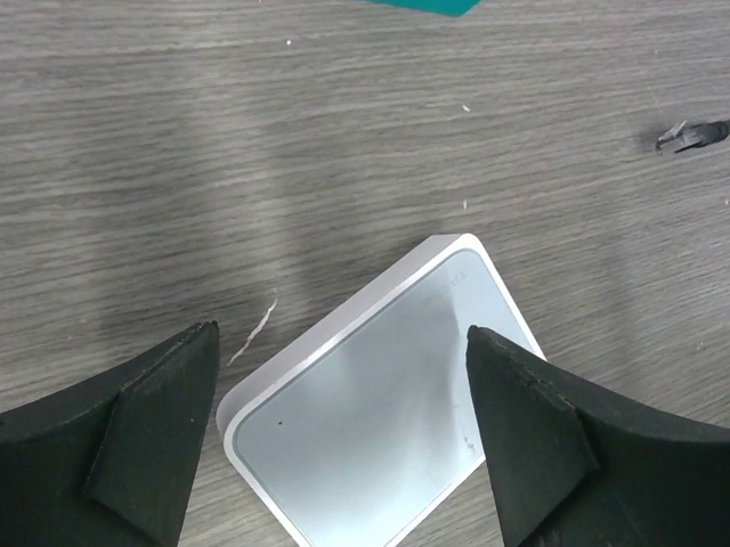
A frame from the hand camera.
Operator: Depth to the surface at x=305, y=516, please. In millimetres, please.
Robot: The camera is 145 mm from the surface at x=305, y=516.
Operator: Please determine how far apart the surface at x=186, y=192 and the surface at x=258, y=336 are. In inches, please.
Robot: Approximately 2.0 in.
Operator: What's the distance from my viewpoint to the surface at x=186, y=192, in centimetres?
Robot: About 15.0 cm.
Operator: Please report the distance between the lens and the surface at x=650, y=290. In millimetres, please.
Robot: Looks like 227 mm.
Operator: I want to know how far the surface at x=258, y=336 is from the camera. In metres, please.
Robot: Somewhere near 0.160 m.
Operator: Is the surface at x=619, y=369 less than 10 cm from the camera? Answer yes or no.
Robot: No.
